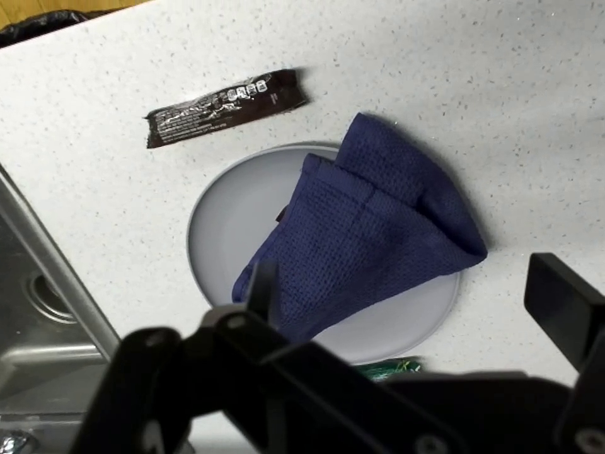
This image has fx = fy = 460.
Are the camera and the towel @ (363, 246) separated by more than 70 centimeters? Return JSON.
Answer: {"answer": false}
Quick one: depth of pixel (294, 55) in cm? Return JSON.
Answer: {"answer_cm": 35.1}
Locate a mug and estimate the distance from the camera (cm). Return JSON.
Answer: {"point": null, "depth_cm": null}
